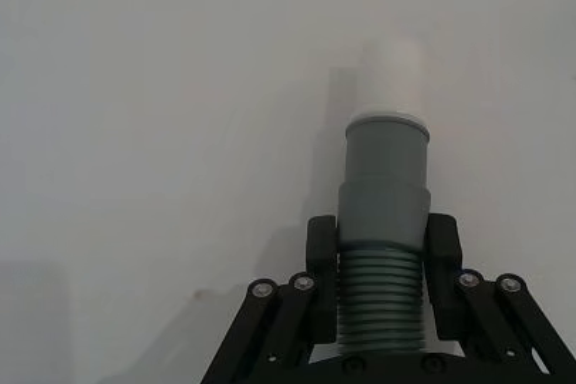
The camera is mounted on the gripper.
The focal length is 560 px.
The z-distance from the camera to the grey socket cuff @ x=383, y=199 is 16 cm.
End to end, the grey socket cuff @ x=383, y=199 spans about 4 cm.
